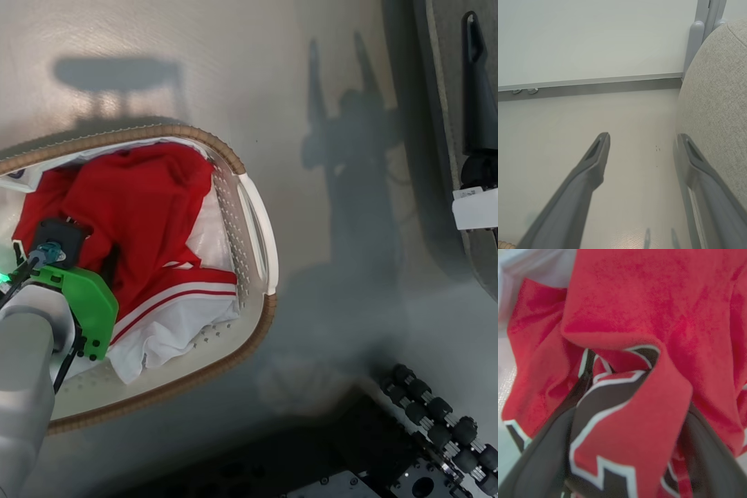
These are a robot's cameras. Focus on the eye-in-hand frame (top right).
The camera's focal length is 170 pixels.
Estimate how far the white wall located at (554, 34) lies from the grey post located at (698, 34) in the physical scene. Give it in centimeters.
Approx. 40.0 cm
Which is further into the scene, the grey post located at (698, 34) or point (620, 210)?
The grey post located at (698, 34)
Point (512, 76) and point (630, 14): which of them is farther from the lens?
Point (512, 76)
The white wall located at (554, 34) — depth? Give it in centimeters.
Approx. 47.7 cm
